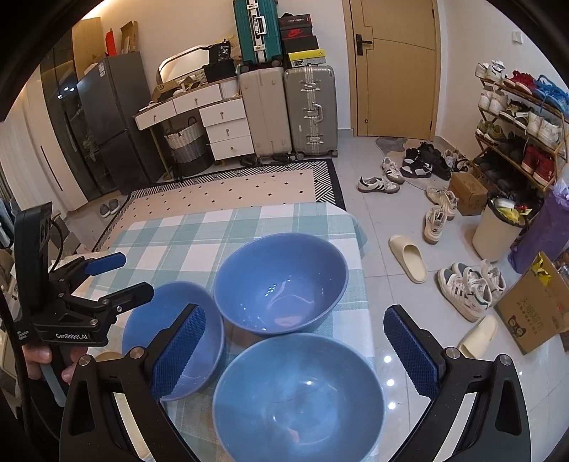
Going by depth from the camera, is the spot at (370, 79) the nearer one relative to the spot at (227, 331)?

no

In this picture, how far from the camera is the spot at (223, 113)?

~144 centimetres

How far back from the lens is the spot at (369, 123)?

~195 centimetres

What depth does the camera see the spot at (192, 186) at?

~169 centimetres

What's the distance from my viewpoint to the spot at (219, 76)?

~125 centimetres

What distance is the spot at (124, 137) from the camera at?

~139 centimetres

